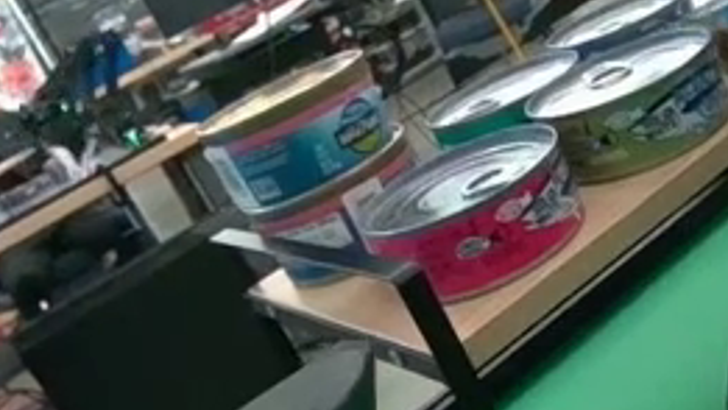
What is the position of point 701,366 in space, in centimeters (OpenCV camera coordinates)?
(18.4, 8.8, 47.2)

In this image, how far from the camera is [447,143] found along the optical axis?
17.63 inches

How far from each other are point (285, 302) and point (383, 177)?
2.86 inches

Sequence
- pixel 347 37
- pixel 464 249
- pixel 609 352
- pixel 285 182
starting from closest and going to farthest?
pixel 464 249 → pixel 285 182 → pixel 609 352 → pixel 347 37

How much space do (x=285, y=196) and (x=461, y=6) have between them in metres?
3.850

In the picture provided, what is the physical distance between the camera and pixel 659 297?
564 mm

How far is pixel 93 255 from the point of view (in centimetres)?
308.6

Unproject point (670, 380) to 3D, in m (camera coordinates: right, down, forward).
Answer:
(0.168, 0.096, 0.477)

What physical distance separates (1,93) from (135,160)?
2.158 meters

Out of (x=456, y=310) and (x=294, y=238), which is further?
(x=294, y=238)

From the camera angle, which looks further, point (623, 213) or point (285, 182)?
point (285, 182)

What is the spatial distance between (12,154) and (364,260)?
3.354m

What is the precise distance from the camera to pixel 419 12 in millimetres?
4218

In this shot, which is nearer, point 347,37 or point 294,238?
point 294,238

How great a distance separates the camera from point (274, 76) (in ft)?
10.883

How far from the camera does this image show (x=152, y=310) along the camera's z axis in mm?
2561

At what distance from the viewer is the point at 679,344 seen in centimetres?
50.3

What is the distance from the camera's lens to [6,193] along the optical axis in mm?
3222

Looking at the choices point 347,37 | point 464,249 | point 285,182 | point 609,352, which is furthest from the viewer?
point 347,37

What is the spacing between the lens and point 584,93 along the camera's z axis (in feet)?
1.277

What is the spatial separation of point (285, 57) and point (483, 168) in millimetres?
3058

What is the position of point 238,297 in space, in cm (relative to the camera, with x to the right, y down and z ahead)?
(-35.2, 26.6, 266.6)

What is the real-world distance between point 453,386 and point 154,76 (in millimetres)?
3285
